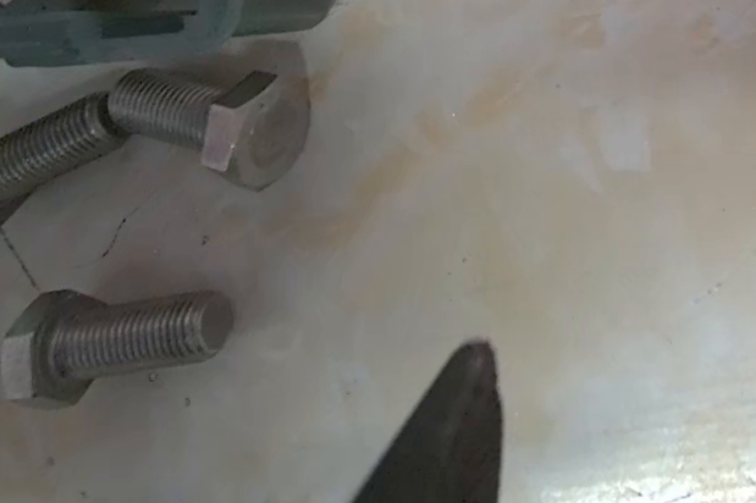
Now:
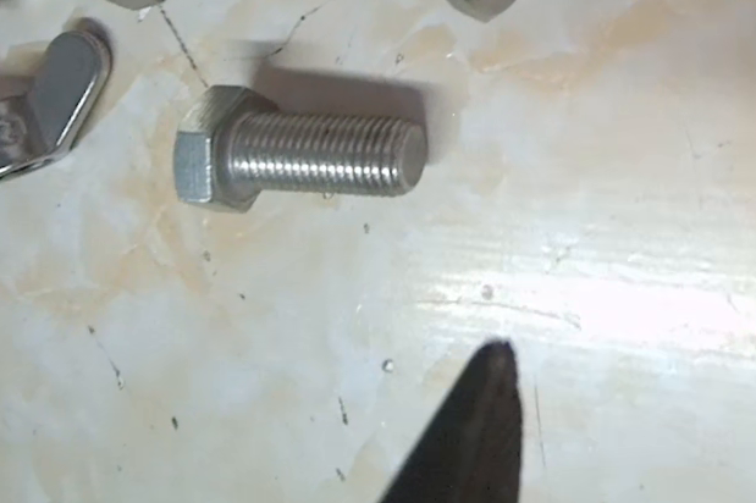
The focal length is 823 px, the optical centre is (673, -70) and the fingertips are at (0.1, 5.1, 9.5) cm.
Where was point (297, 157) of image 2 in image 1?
[111, 342]
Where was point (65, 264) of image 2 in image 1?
out of view
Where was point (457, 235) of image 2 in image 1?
[264, 391]
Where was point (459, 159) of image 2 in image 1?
[260, 320]
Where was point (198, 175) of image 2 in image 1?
[20, 372]
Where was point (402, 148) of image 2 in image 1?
[201, 316]
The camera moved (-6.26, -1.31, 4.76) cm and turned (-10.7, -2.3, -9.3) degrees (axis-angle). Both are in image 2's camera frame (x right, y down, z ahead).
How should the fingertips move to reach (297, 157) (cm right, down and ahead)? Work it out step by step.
Match in image 1: (111, 342)
Lens distortion: small
Corrected for the turn = (111, 342) rotated by (10.7, 2.3, 9.3) degrees = (148, 74)
Disparity in x = 148 - 297 = -149 px
Pixels from centre = 148 - 673 = -525 px
Depth = (focal length × move right - pixels from centre × move ahead) / disparity = (823 × (-6.26) - (-525) × 4.76) / (-149) = (-5151.98 - (-2499)) / (-149) = -2652.98 / (-149) = 17.8 cm
Right of the camera ≈ -8.1 cm
Down from the camera ≈ 4.6 cm
Offset = (right, down, depth) - fingertips = (-8.1, 4.6, 17.8) - (0.1, 5.1, 9.5) = (-8.2, -0.5, 8.3) cm
Would closing now pinch that exact spot? no
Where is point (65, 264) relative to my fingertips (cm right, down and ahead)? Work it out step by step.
Match in image 1: out of view, so can't triangulate
Estimated depth ≈ 21.7 cm
Right of the camera ≈ -16.1 cm
Down from the camera ≈ 8.2 cm
Offset = (right, down, depth) - fingertips = (-16.1, 8.2, 21.7) - (0.1, 5.1, 9.5) = (-16.2, 3.1, 12.2) cm
Would closing now pinch that exact spot? no
